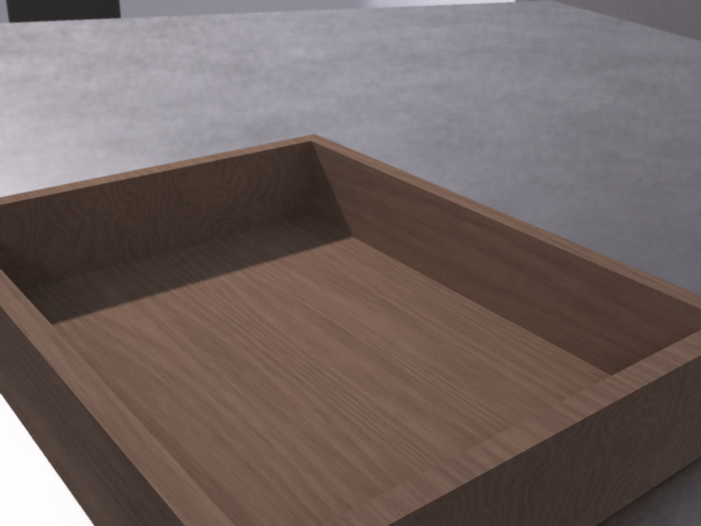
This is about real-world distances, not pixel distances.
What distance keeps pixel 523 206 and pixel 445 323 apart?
0.401ft

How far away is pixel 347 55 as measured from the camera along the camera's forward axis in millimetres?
661

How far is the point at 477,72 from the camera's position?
616mm

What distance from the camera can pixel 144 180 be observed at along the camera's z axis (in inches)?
12.04

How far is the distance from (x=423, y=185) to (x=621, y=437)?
133mm

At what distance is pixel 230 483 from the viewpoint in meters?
0.205

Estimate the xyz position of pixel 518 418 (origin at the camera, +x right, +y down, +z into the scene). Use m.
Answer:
(0.045, 0.042, 0.232)

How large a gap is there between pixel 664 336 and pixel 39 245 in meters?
0.199

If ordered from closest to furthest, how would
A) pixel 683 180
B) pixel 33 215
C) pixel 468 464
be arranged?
pixel 468 464, pixel 33 215, pixel 683 180

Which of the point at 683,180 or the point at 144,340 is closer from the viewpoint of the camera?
the point at 144,340

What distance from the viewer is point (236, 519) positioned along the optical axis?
0.194 metres

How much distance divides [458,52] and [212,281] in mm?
436

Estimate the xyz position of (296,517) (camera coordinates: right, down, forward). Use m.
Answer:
(-0.012, 0.058, 0.195)

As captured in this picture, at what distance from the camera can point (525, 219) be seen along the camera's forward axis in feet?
1.208

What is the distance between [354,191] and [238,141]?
0.147m

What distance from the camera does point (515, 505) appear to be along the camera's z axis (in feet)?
0.569

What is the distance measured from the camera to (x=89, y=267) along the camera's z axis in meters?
0.305

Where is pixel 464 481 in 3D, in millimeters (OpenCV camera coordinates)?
(21, 40, 159)

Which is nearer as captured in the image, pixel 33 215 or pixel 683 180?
pixel 33 215

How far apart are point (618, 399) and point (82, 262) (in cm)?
19.4

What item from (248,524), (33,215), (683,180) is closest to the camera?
(248,524)

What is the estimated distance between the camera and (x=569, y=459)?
0.592 feet
